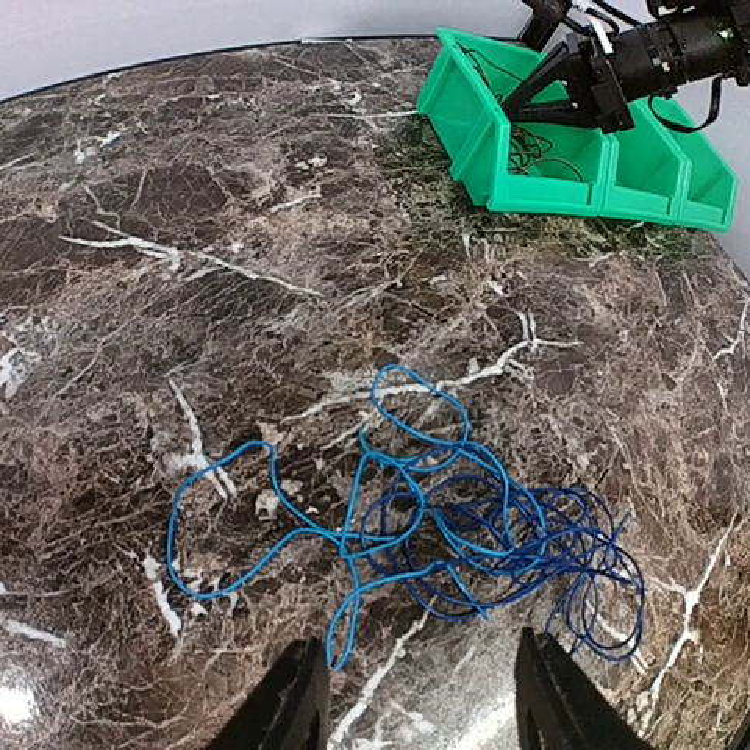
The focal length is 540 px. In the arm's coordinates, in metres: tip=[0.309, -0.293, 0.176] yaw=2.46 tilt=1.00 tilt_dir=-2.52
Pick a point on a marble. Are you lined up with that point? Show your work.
Marble: at (182, 253)
Where the gripper would land if lowered vertically: (289, 659)
Gap right in the picture: about -0.088 m
Gap up in the picture: about 0.217 m
Picture right, in the arm's axes = (cos(yaw), sin(yaw)) = (cos(2.46), sin(2.46)) = (-0.777, 0.630)
Picture up, in the arm's axes = (-sin(yaw), cos(yaw)) = (-0.630, -0.777)
Move = gap right * picture right + gap up * picture up = -0.088 * (-0.777, 0.630) + 0.217 * (-0.630, -0.777) = (-0.068, -0.224) m
Goal = tip + move = (0.309, -0.293) + (-0.068, -0.224) = (0.241, -0.517) m
Length of the move = sqrt((-0.068)^2 + (-0.224)^2) = 0.234 m
Lined up (within 0.02 m)? 0.234 >= 0.02, so no
